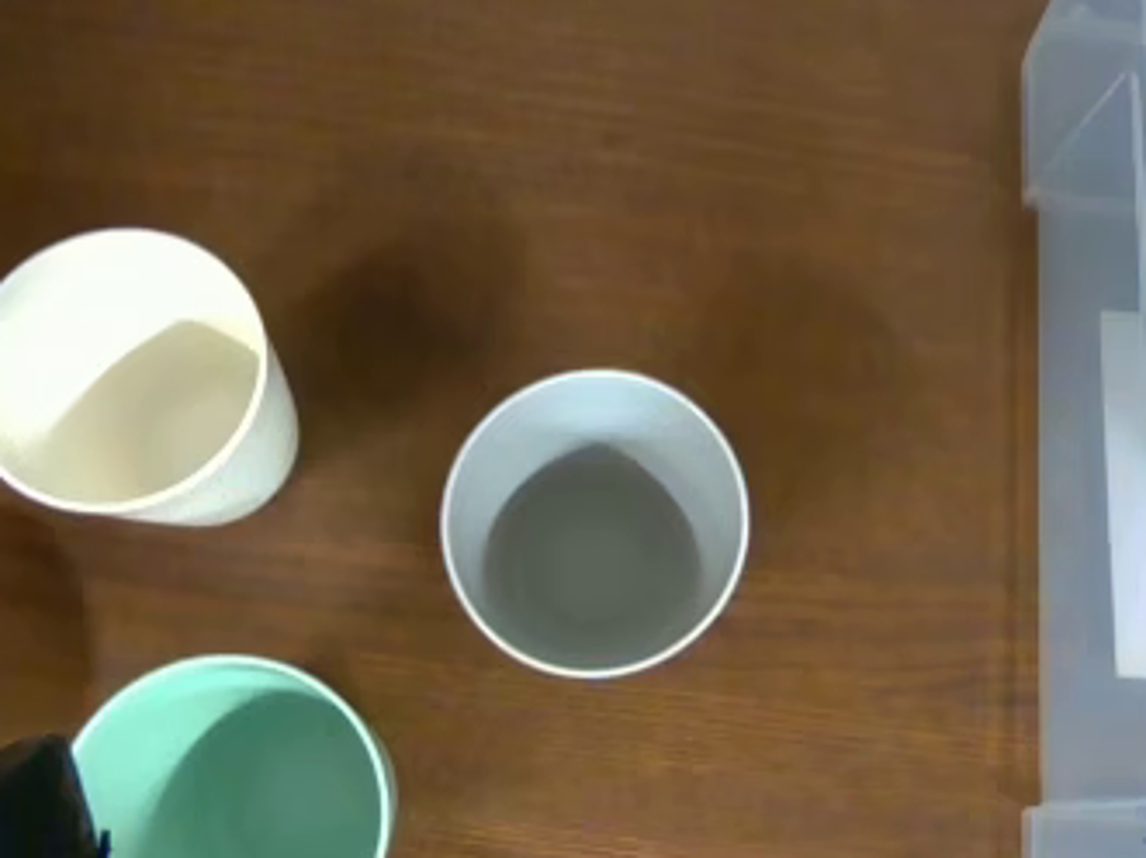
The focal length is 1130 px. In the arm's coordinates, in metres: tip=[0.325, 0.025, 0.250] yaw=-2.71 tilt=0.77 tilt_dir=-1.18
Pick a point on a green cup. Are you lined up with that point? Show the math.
Green cup: at (240, 790)
Going straight down, the gripper lands at: (606, 763)
Gap right in the picture ~ -0.109 m
Gap up in the picture ~ -0.008 m
Picture right, in the arm's axes = (cos(yaw), sin(yaw)) = (cos(-2.71), sin(-2.71)) = (-0.908, -0.418)
Picture up, in the arm's axes = (-sin(yaw), cos(yaw)) = (0.418, -0.908)
Move = gap right * picture right + gap up * picture up = -0.109 * (-0.908, -0.418) + (-0.008) * (0.418, -0.908) = (0.096, 0.053) m
Goal = tip + move = (0.325, 0.025) + (0.096, 0.053) = (0.421, 0.078) m
Length of the move = sqrt(0.096**2 + 0.053**2) = 0.110 m
Lined up (within 0.02 m)? 0.110 >= 0.02, so no
